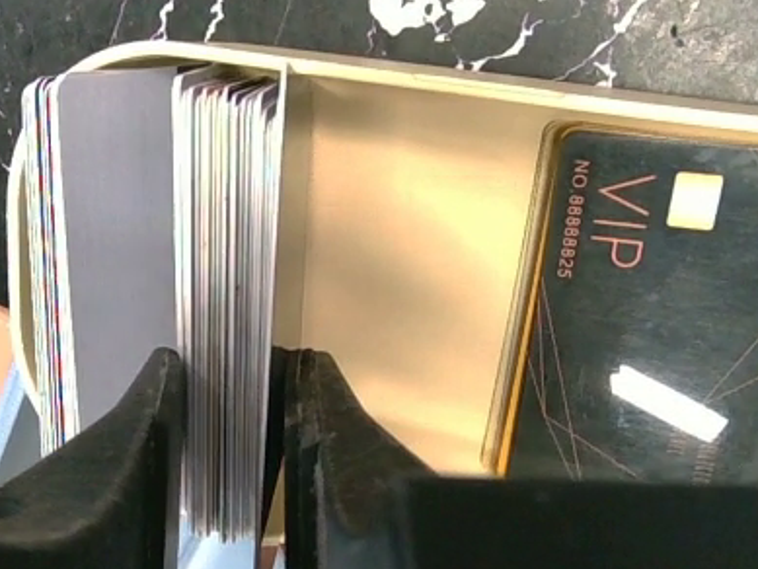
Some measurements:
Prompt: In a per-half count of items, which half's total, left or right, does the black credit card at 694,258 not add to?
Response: Left.

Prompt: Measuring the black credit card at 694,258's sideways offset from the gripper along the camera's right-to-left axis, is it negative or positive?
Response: Negative.

